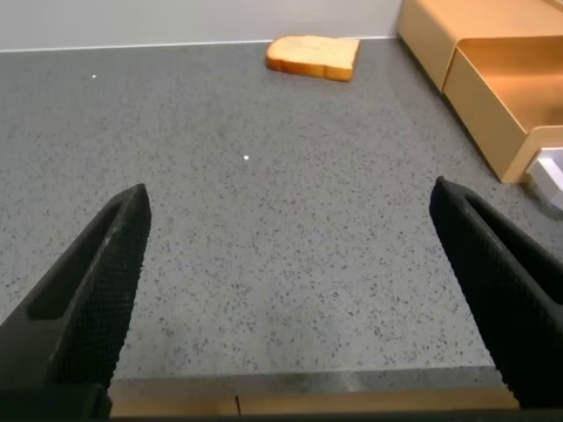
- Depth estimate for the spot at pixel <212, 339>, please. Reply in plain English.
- The estimated depth of the spot at pixel <212, 339> from the camera is 10.4 inches.
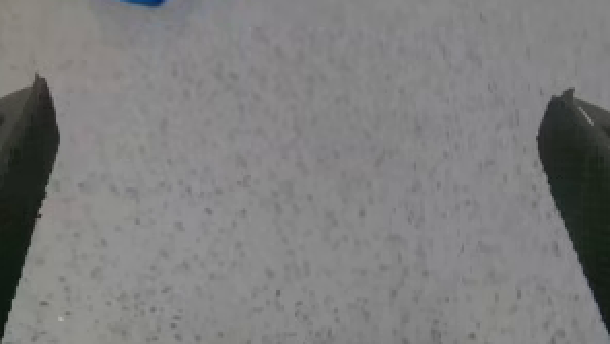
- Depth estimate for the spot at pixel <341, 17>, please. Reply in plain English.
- The estimated depth of the spot at pixel <341, 17> from the camera is 18.7 inches.
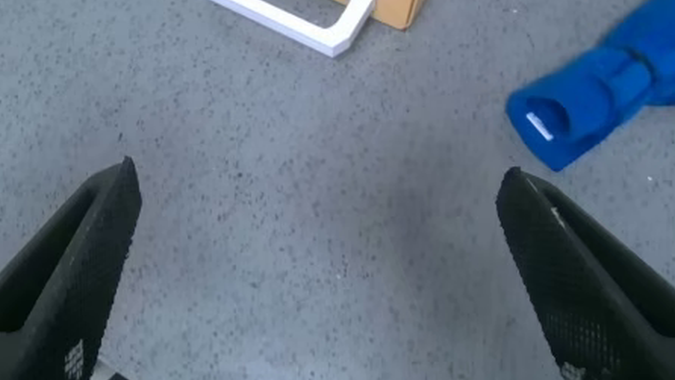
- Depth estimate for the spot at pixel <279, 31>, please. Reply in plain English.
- The estimated depth of the spot at pixel <279, 31> from the camera is 15.4 inches.
